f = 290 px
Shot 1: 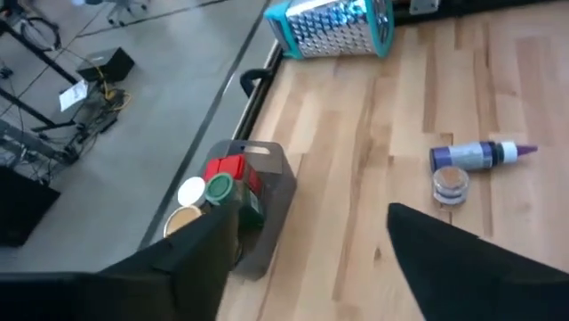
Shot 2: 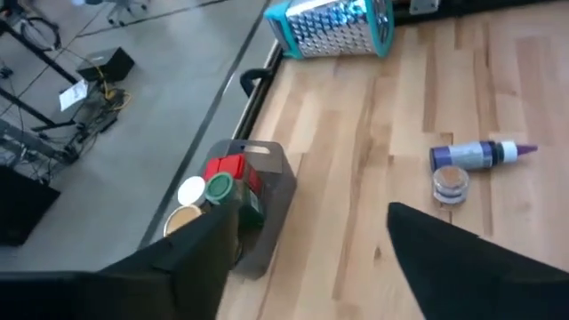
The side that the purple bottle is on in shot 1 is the right.
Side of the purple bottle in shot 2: right.
